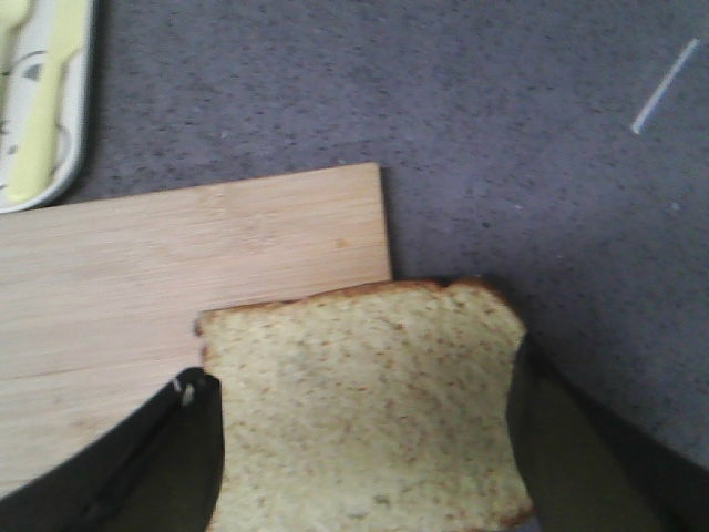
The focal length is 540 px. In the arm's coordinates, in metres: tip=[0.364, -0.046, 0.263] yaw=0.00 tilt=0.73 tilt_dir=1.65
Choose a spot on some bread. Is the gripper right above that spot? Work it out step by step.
Bread: pixel (360, 405)
Spot straight below the gripper: (386, 432)
Gap right in the image ≈ -0.011 m
Gap up in the image ≈ 0.012 m
Image right, in the arm's axes = (cos(yaw), sin(yaw)) = (cos(0.00), sin(0.00)) = (1.000, 0.000)
Image up, in the arm's axes = (-sin(yaw), cos(yaw)) = (0.000, 1.000)
Move = gap right × image right + gap up × image up = -0.011 × (1.000, 0.000) + 0.012 × (0.000, 1.000) = (-0.011, 0.012) m
Target = tip + move = (0.364, -0.046) + (-0.011, 0.012) = (0.353, -0.034) m
Length of the move = √((-0.011)² + 0.012²) = 0.016 m
Lined up (within 0.02 m)? 0.016 < 0.02, so yes
